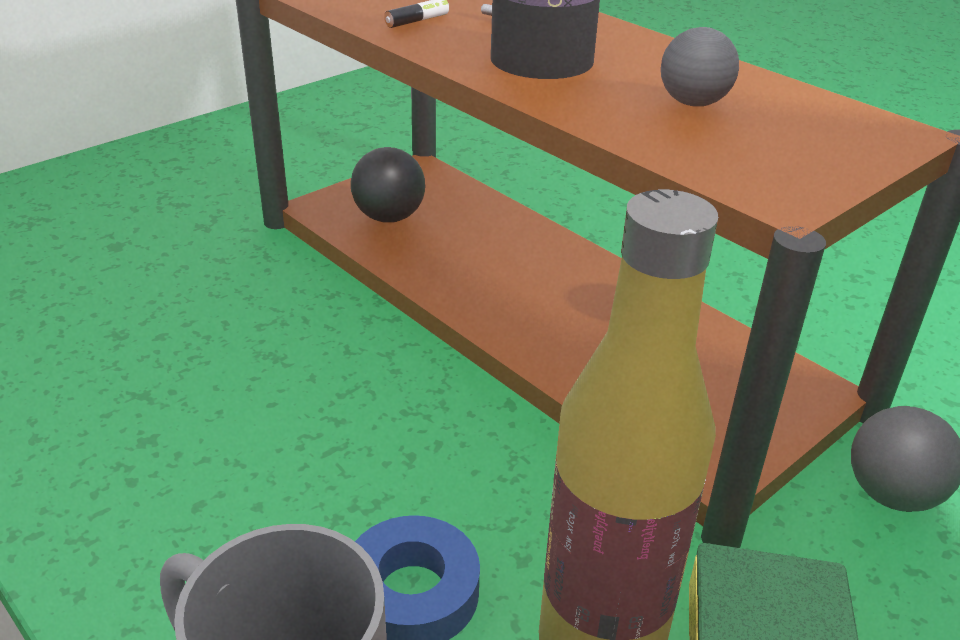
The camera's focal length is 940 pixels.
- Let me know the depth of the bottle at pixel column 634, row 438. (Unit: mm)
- 338mm.
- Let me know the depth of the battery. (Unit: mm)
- 586mm.
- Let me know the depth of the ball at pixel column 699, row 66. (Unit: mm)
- 469mm.
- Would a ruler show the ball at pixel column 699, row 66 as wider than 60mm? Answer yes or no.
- No.
